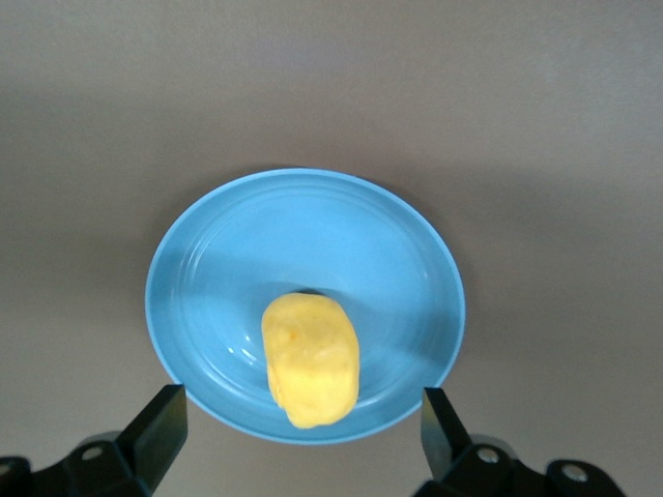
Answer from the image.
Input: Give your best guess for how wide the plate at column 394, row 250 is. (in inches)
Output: Roughly 7.7 inches
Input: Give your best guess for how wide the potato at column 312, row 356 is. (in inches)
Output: Roughly 2.2 inches
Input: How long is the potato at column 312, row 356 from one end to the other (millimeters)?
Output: Roughly 82 millimeters
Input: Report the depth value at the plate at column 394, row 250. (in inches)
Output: Roughly 9.6 inches
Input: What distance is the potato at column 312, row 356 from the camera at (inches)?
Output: Roughly 9.2 inches
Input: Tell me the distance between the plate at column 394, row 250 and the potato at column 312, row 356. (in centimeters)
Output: Roughly 8.0 centimeters
